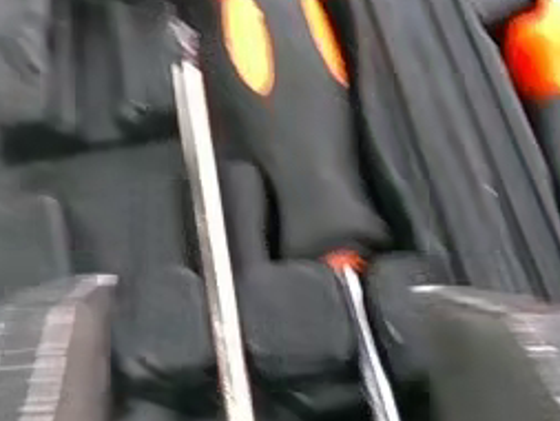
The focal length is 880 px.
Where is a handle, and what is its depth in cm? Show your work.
Position in the image: (273, 63)
Endpoints: (224, 112), (346, 74)
Size in the image = √((346 − 224)² + (112 − 74)²) = 128 px
Actual size ≈ 2.6 cm
Distance = focal length × actual size / size in the image = 880 × 2.6 / 128 = 17.9 cm
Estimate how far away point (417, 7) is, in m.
0.182
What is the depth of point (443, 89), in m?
0.168
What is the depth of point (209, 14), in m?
0.194
